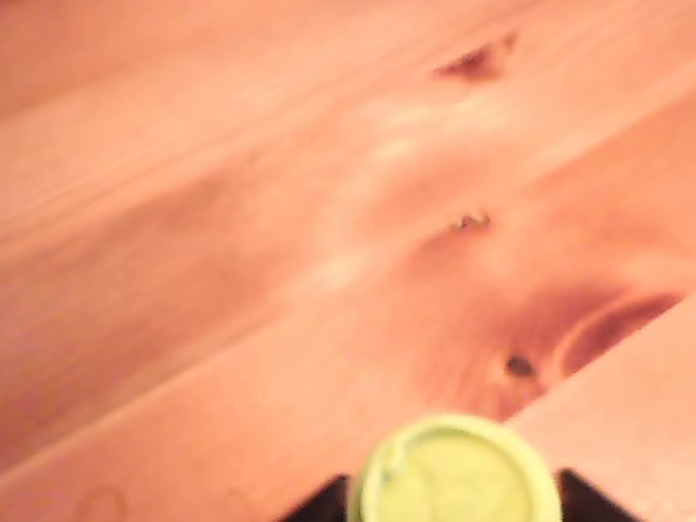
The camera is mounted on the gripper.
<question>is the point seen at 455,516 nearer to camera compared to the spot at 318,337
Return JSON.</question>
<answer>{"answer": true}</answer>
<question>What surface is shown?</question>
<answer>It is a reddish-orange wooden surface with visible grain and knots.</answer>
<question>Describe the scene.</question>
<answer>A warm-toned wooden surface with diagonal boards and dark knots fills most of the view. At the bottom edge, a round yellow-green object sits between two dark gripper fingers. The image is somewhat blurry.</answer>
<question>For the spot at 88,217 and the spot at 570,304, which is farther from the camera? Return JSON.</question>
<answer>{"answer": "spot at 88,217"}</answer>
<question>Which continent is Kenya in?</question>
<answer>Kenya is in Africa.</answer>
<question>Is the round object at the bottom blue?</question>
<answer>No, it's yellow-green.</answer>
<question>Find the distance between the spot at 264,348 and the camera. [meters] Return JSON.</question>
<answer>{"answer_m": 0.162}</answer>
